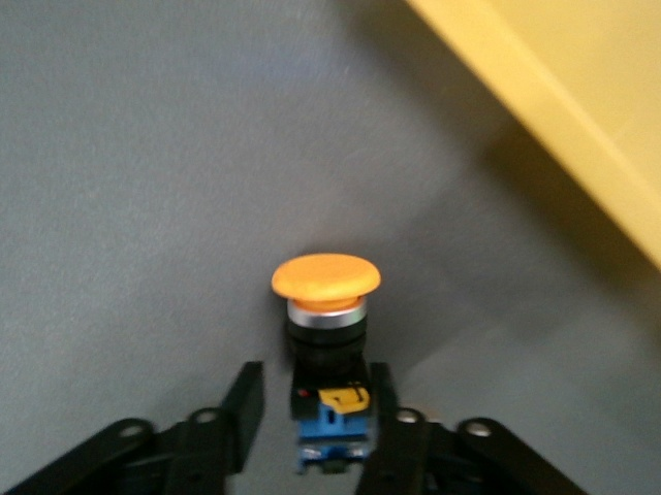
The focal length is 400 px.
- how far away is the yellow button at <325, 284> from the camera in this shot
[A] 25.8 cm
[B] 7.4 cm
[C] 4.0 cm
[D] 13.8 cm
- [D]
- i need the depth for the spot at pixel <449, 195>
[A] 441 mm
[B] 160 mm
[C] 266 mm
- [B]
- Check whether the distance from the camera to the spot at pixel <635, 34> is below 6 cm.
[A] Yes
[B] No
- [B]
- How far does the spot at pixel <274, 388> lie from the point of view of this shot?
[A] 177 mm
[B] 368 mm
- [A]
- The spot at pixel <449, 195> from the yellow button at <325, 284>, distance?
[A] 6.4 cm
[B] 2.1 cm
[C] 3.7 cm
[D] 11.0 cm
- [A]
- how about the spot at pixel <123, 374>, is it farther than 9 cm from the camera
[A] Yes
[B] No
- [A]
